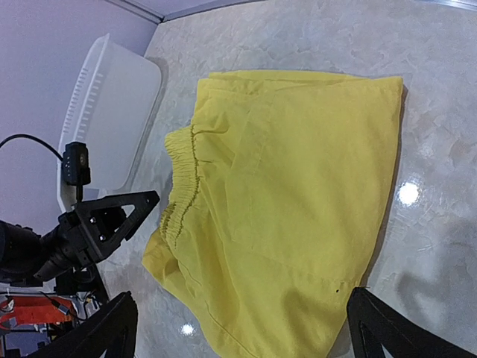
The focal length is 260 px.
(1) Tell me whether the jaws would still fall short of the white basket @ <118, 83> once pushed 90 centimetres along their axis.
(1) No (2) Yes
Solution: 1
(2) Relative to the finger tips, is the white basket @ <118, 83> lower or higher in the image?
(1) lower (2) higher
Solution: 2
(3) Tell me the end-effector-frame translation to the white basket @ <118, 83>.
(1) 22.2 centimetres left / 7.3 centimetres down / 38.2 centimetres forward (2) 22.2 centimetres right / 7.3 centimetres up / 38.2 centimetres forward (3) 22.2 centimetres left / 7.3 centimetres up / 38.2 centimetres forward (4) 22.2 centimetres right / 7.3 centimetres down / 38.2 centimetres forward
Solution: 3
